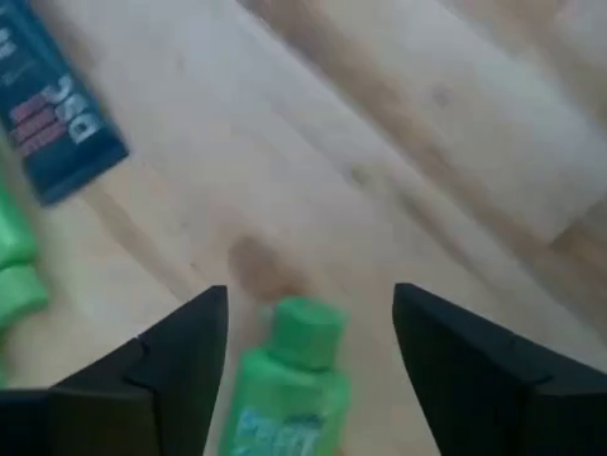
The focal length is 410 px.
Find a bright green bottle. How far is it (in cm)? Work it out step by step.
Position in the image: (291, 393)
Opposite edges: (239, 371), (349, 397)
Size in pixels = √((349 − 239)² + (397 − 371)²) = 113 px
True size ≈ 3.4 cm
Depth = focal length × true size / size in pixels = 410 × 3.4 / 113 = 12.3 cm
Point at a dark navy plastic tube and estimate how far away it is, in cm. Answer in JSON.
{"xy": [63, 138], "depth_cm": 15.8}
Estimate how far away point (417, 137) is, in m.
0.14
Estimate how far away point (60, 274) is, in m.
0.17
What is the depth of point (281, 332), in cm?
12.6
